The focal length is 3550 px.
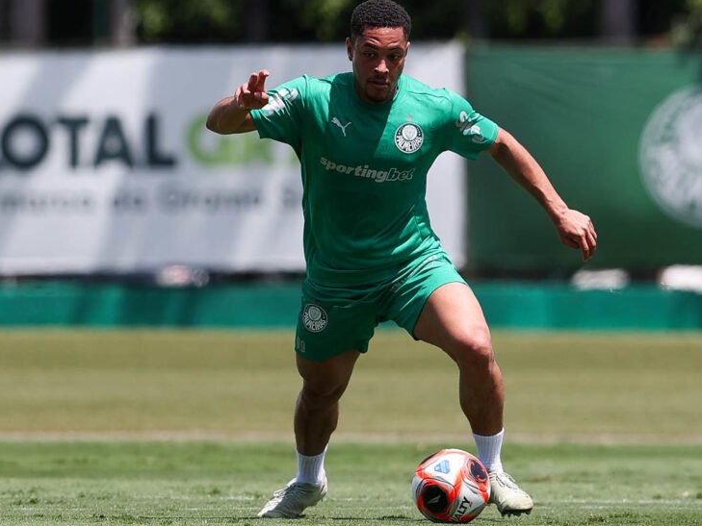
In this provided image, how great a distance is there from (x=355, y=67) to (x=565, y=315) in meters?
38.0

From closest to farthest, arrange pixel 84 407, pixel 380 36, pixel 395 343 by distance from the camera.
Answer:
pixel 380 36
pixel 84 407
pixel 395 343

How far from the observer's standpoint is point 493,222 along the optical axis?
2106 inches

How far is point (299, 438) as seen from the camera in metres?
17.5

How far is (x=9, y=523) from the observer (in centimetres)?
1521

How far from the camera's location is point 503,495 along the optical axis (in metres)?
16.1

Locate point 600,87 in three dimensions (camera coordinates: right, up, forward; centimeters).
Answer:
(381, 268, 5424)

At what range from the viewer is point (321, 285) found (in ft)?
54.2

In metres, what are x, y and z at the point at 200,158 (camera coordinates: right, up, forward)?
(-2.28, 1.59, 53.88)

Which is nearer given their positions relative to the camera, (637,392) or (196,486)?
(196,486)

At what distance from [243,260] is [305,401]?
3672 centimetres

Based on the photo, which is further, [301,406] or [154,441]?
[154,441]

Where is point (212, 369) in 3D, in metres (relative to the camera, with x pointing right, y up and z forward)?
(-1.63, -1.26, 41.83)

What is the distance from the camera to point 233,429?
31.1 meters

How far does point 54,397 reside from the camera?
118 ft

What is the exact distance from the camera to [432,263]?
16.6 metres

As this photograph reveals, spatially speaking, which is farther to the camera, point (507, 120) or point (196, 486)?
point (507, 120)

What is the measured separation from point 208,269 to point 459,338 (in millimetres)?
38445

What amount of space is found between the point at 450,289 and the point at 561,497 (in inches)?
154

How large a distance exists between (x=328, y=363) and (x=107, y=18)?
50.1 metres

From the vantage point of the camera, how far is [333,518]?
16548 mm

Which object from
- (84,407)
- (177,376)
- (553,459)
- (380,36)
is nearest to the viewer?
(380,36)

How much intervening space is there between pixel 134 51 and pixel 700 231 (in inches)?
358
